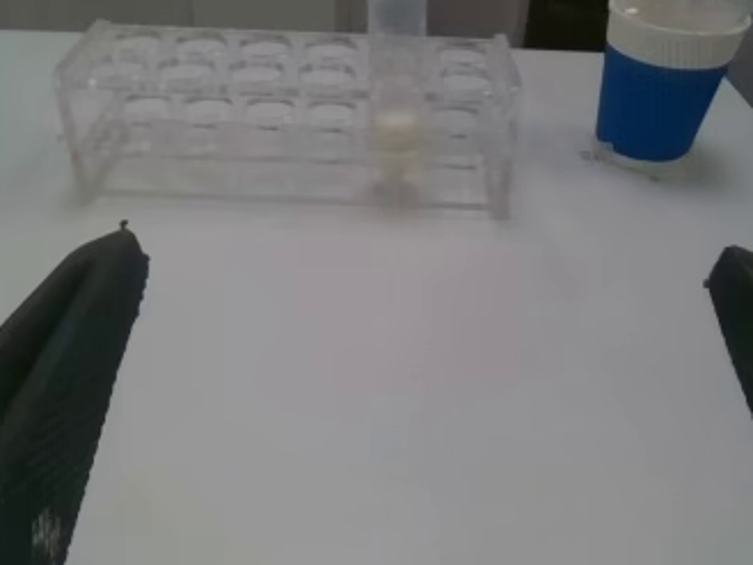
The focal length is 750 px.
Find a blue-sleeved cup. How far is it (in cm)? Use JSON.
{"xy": [674, 40], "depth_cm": 39.7}
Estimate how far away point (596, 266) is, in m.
0.38
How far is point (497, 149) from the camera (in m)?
0.40
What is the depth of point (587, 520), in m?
0.27
